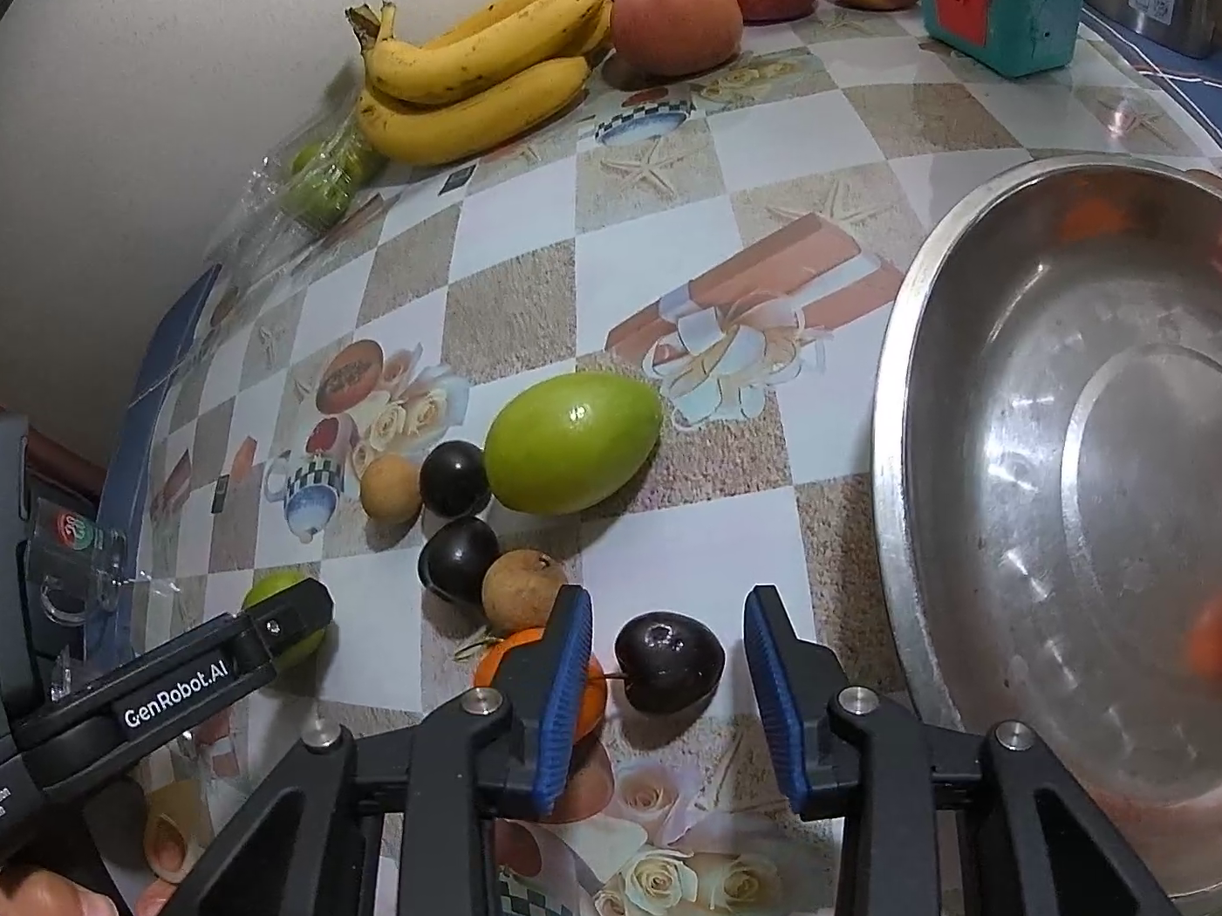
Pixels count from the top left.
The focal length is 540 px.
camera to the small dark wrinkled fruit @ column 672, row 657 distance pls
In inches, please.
4.9 in
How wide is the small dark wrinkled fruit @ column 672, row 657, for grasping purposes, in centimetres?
2.6 cm
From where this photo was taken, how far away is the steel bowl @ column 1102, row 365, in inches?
5.0 in
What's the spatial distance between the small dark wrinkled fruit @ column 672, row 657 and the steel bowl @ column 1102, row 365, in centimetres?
16.0 cm
